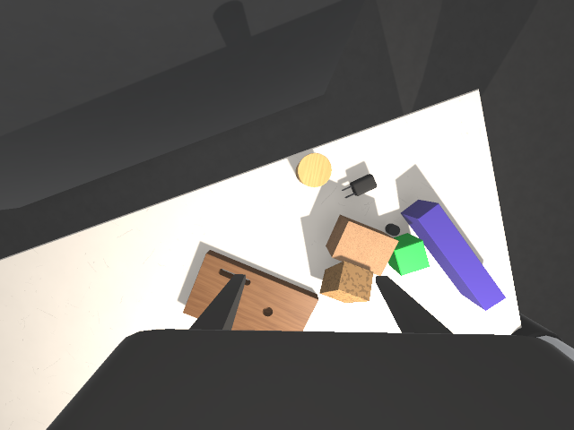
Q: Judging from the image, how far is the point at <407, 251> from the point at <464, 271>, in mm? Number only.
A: 89
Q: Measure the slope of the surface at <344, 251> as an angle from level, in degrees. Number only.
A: 0
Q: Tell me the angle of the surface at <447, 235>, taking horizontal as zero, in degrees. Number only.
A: 0
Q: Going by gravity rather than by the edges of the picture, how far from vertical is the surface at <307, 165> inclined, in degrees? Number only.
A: 90
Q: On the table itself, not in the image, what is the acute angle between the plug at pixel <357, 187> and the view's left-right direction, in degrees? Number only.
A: 26
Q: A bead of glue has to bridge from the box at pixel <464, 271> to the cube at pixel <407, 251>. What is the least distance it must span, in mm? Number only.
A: 10
